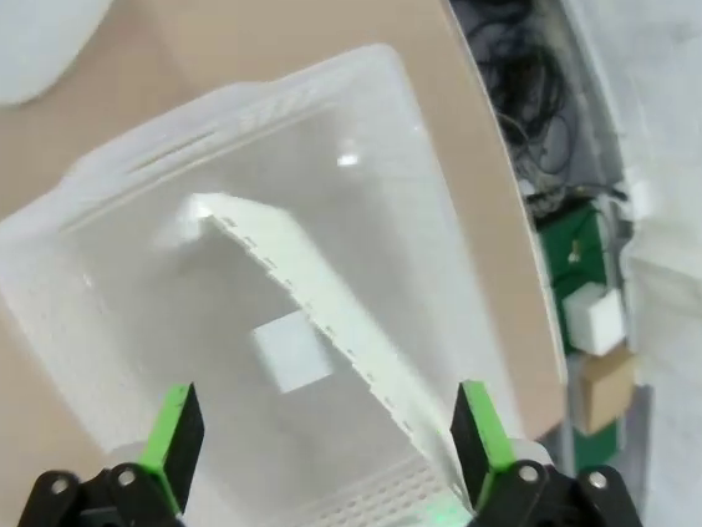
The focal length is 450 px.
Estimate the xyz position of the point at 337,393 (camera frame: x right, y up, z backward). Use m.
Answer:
(-0.008, -0.086, -0.294)

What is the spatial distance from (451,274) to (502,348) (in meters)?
0.124

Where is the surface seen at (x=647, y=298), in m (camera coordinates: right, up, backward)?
(1.023, -0.118, -1.323)

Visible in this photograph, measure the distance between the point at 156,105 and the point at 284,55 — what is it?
79 millimetres

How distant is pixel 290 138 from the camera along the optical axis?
0.252 m

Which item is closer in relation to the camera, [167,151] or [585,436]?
[167,151]

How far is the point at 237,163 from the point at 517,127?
1240 mm

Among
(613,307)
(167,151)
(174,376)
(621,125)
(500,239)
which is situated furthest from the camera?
(621,125)

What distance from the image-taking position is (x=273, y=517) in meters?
0.304

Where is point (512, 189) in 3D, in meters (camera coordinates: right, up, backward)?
(0.112, 0.051, -0.298)

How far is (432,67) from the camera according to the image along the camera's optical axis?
0.868 feet

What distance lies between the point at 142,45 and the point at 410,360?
0.262 m

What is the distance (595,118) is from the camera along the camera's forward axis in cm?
133.8

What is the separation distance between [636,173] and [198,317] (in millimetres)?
1535

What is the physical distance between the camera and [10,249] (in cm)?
16.0

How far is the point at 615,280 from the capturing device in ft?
4.562

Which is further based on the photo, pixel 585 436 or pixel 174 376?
pixel 585 436

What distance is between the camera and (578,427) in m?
1.342

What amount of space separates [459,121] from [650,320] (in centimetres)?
148.4

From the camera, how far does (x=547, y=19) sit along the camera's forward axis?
124.0 centimetres

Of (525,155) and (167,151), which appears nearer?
(167,151)

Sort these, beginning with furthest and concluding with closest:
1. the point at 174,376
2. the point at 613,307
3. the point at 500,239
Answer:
the point at 613,307
the point at 500,239
the point at 174,376

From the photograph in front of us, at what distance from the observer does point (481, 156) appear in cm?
28.6
